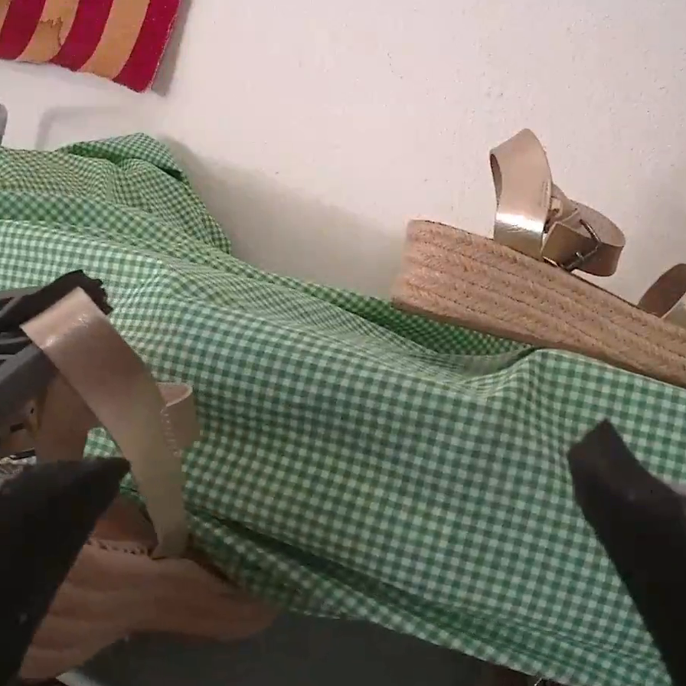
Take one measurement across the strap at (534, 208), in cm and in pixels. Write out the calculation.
Real size ≈ 9.1 cm
Edges: (490, 159), (593, 275)
Size in pixels = sqrt((593 - 490)^2 + (275 - 159)^2) = 155 px
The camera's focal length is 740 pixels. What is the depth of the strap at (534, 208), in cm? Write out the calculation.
Depth = focal length * real size / size in pixels = 740 * 9.1 / 155 = 43.4 cm
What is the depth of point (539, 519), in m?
0.31
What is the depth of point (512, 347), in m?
0.43
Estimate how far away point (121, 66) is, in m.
0.80
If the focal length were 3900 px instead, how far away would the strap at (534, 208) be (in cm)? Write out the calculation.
Depth = focal length * real size / size in pixels = 3900 * 9.1 / 155 = 229.0 cm
